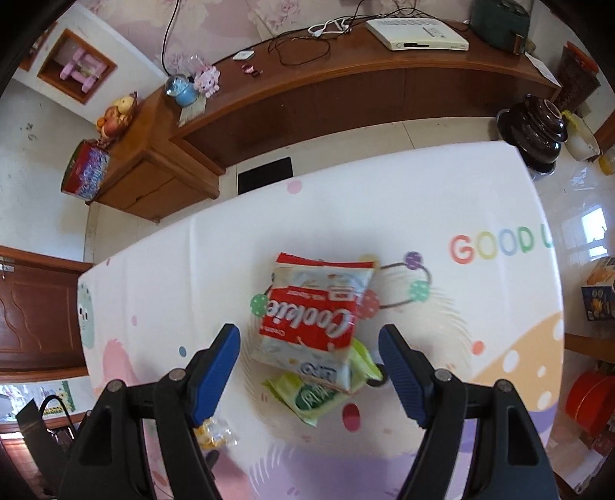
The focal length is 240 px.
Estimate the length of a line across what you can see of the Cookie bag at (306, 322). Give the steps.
Actual span: about 7.9 cm
Edges: (296, 373), (320, 261)
Span in pixels = sqrt((320 - 296)^2 + (373 - 261)^2) = 115 px
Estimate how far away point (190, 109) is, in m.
0.691
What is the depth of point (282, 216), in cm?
19.5
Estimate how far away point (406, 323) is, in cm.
16.0
